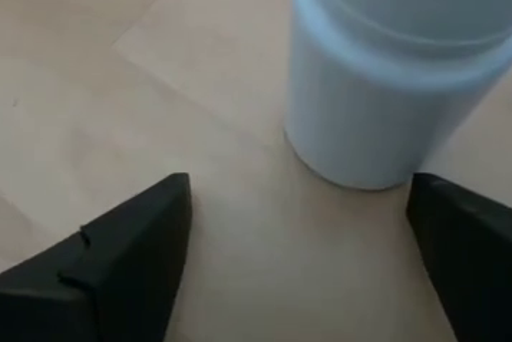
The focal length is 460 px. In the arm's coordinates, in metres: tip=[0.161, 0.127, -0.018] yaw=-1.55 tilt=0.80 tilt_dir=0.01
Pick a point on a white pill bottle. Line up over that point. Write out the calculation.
White pill bottle: pixel (425, 23)
Where the gripper would land: (298, 191)
Gap right in the image ≈ 0.009 m
Gap up in the image ≈ 0.003 m
Image right, in the arm's axes = (cos(yaw), sin(yaw)) = (cos(-1.55), sin(-1.55)) = (0.021, -1.000)
Image up, in the arm's axes = (-sin(yaw), cos(yaw)) = (1.000, 0.021)
Move = gap right × image right + gap up × image up = 0.009 × (0.021, -1.000) + 0.003 × (1.000, 0.021) = (0.003, -0.009) m
Goal = tip + move = (0.161, 0.127) + (0.003, -0.009) = (0.164, 0.118) m
Distance to move = √(0.003² + (-0.009)²) = 0.009 m
Lined up to begin with (within 0.02 m)? 0.009 < 0.02, so yes
